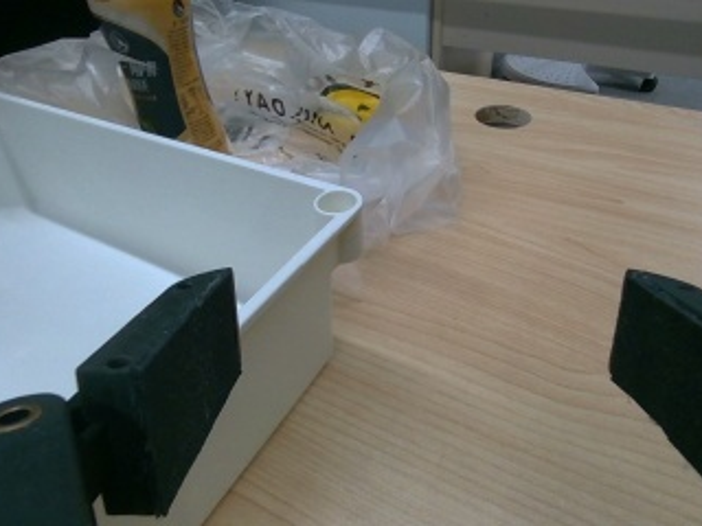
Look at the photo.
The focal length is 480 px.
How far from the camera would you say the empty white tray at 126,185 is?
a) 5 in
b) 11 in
b
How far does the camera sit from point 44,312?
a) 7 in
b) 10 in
b
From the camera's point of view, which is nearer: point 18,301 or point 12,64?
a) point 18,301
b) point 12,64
a
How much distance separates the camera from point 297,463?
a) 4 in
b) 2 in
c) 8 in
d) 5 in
c
